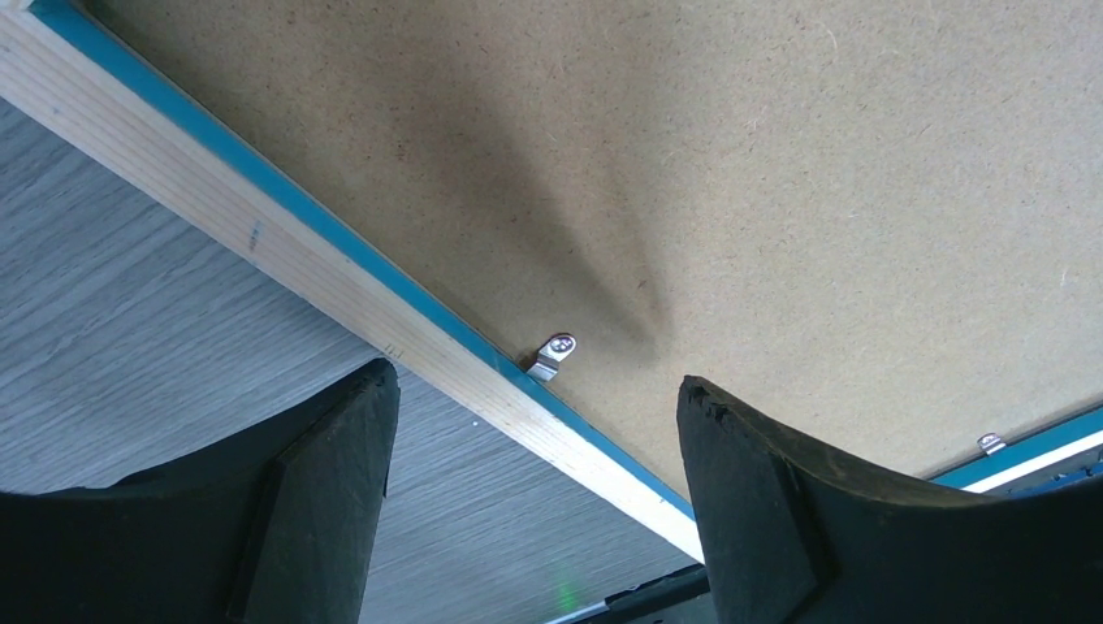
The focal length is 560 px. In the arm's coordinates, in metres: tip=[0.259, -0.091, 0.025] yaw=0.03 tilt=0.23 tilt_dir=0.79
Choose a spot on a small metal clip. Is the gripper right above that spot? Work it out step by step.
Small metal clip: at (561, 345)
Going straight down, the gripper lands at: (531, 344)
Offset right in the image ~ 0.009 m
Offset up in the image ~ -0.001 m
Image right, in the arm's axes = (cos(yaw), sin(yaw)) = (cos(0.03), sin(0.03)) = (1.000, 0.030)
Image up, in the arm's axes = (-sin(yaw), cos(yaw)) = (-0.030, 1.000)
Move = offset right * image right + offset up * image up = 0.009 * (1.000, 0.030) + (-0.001) * (-0.030, 1.000) = (0.009, -0.001) m
Goal = tip + move = (0.259, -0.091) + (0.009, -0.001) = (0.268, -0.092) m
Distance to move = sqrt(0.009**2 + (-0.001)**2) = 0.009 m
Lined up (within 0.02 m)? 0.009 < 0.02, so yes
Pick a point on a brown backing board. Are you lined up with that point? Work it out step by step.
Brown backing board: at (760, 189)
Going straight down, the gripper lands at: (531, 344)
Offset right in the image ~ 0.056 m
Offset up in the image ~ 0.045 m
Image right, in the arm's axes = (cos(yaw), sin(yaw)) = (cos(0.03), sin(0.03)) = (1.000, 0.030)
Image up, in the arm's axes = (-sin(yaw), cos(yaw)) = (-0.030, 1.000)
Move = offset right * image right + offset up * image up = 0.056 * (1.000, 0.030) + 0.045 * (-0.030, 1.000) = (0.055, 0.047) m
Goal = tip + move = (0.259, -0.091) + (0.055, 0.047) = (0.314, -0.044) m
Distance to move = sqrt(0.055**2 + 0.047**2) = 0.072 m
Lined up (within 0.02 m)? 0.072 >= 0.02, so no
